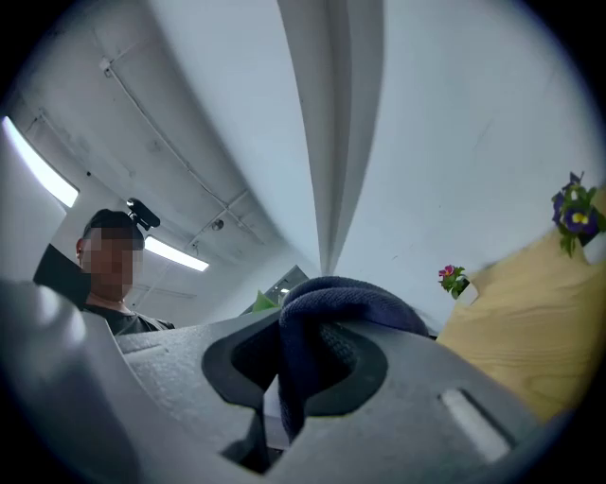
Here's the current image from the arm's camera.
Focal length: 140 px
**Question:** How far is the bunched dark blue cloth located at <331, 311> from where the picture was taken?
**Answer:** 8.7 cm or so.

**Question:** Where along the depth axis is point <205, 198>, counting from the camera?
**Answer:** Roughly 192.7 cm.

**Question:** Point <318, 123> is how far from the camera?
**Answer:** Approximately 39.6 cm.

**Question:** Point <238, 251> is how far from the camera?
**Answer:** Around 330.1 cm.

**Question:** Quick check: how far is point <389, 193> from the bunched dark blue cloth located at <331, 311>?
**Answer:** The distance is about 58.1 cm.

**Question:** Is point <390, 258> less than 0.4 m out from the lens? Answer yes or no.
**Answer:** no

